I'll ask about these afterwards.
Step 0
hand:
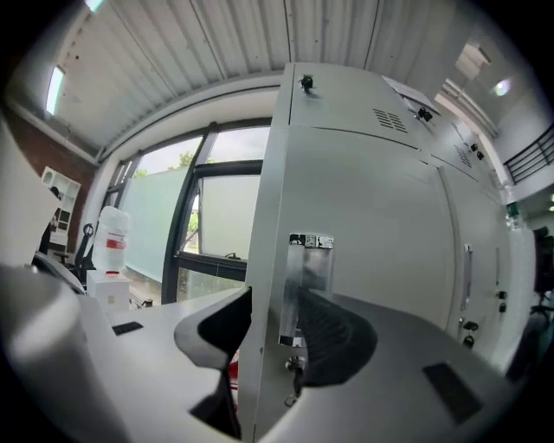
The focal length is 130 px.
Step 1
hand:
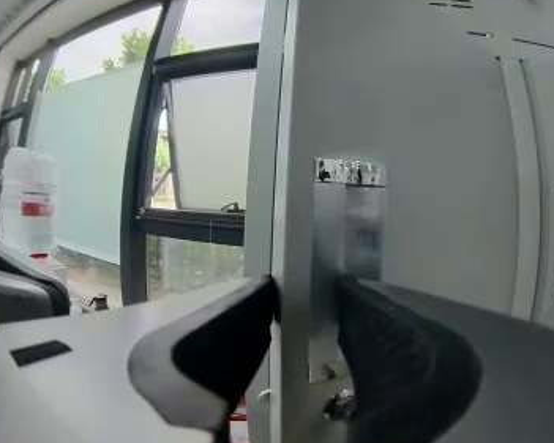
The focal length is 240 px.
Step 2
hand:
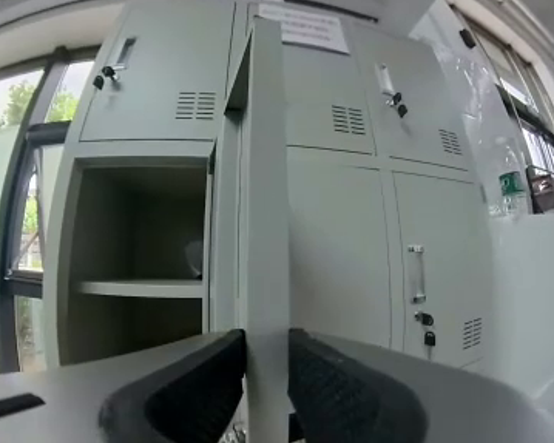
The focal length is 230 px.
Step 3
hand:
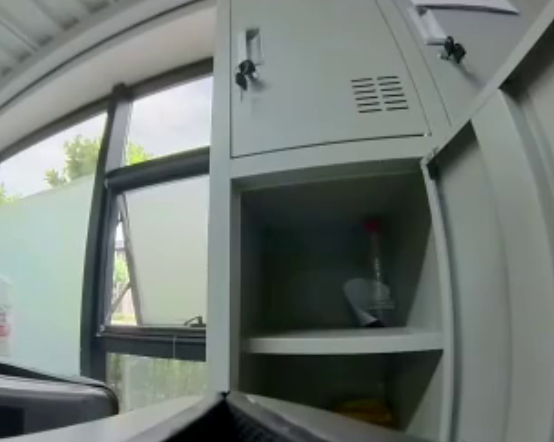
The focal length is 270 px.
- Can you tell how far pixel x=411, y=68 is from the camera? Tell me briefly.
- About 36.6 centimetres from the camera.
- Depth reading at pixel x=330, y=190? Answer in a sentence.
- It's about 41.3 centimetres away.
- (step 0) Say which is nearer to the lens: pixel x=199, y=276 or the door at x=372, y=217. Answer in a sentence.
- That's the door at x=372, y=217.
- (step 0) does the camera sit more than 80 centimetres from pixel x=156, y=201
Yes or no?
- Yes.
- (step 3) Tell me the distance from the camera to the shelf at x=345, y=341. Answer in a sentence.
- I'd estimate 31.4 centimetres.
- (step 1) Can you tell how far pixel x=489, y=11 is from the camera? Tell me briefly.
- Close to 14.6 centimetres.
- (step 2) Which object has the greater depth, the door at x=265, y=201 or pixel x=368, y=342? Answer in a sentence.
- That would be pixel x=368, y=342.
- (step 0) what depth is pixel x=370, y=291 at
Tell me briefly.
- About 10.4 centimetres from the camera.
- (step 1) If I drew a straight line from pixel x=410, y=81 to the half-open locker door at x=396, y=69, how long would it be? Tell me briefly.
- Roughly 1.2 centimetres in a straight line.
